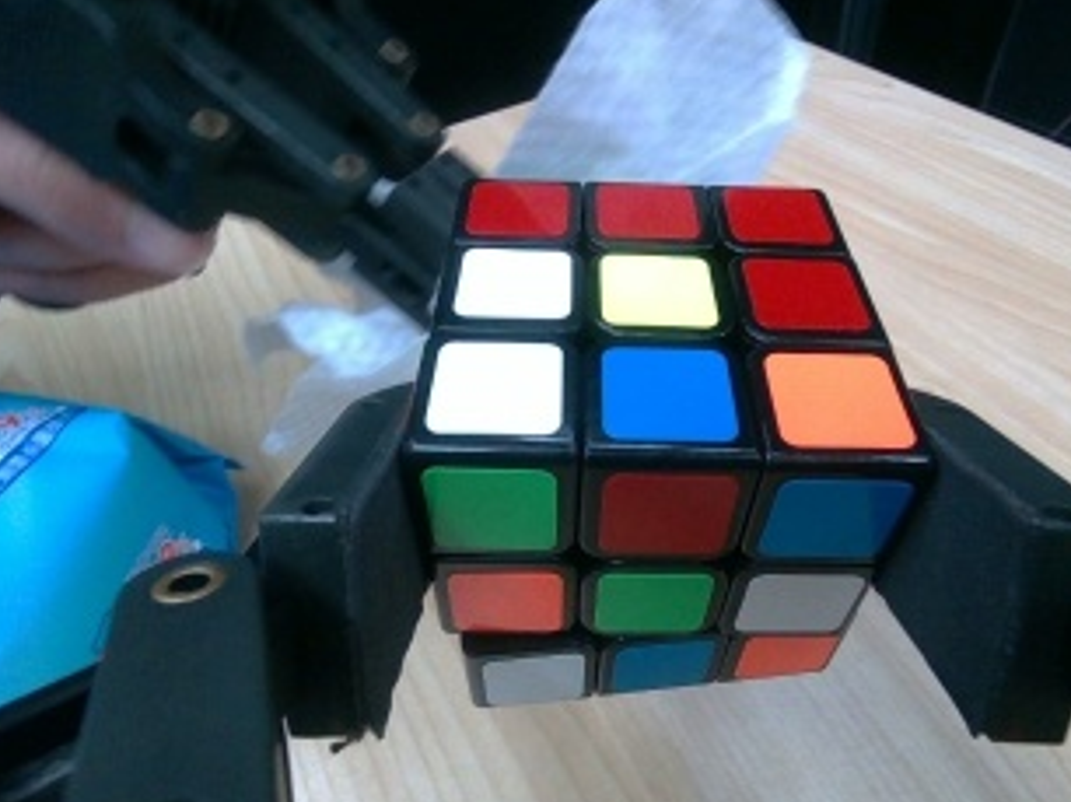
> What distance separates the scrambled puzzle cube seen at 670,453 from the camera in m? Answer in JSON.
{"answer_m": 0.07}
> Estimate the scrambled puzzle cube seen at 670,453's real width, not how big it looks in the image. Report lengths in m. Answer in JSON.
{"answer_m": 0.05}
